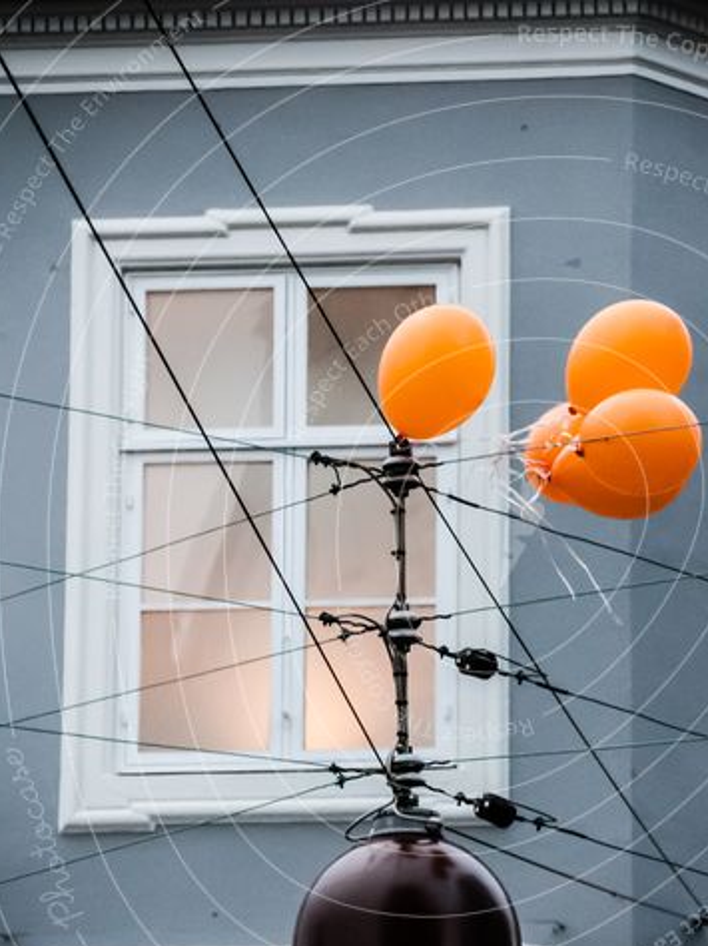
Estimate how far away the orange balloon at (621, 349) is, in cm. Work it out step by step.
Edges: (566, 357), (693, 357)
Real size ≈ 21.0 cm
Size in pixels = 693 - 566 = 127 px
Focal length ≈ 5590 px
Distance from the camera = focal length * real size / size in pixels = 5590 * 21.0 / 127 = 924.3 cm
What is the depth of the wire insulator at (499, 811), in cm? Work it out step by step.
Edges: (473, 799), (517, 821)
Real size ≈ 8.6 cm
Size in pixels = sqrt((517 - 473)^2 + (821 - 799)^2) = 49 px
Distance from the camera = focal length * real size / size in pixels = 5590 * 8.6 / 49 = 981.1 cm
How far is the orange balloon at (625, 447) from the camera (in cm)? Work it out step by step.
Edges: (555, 459), (700, 459)
Real size ≈ 23.4 cm
Size in pixels = 700 - 555 = 145 px
Distance from the camera = focal length * real size / size in pixels = 5590 * 23.4 / 145 = 902.1 cm
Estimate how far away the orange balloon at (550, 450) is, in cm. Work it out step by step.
Edges: (562, 402), (550, 500)
Real size ≈ 16.9 cm
Size in pixels = sqrt((562 - 550)^2 + (500 - 402)^2) = 99 px
Distance from the camera = focal length * real size / size in pixels = 5590 * 16.9 / 99 = 954.3 cm
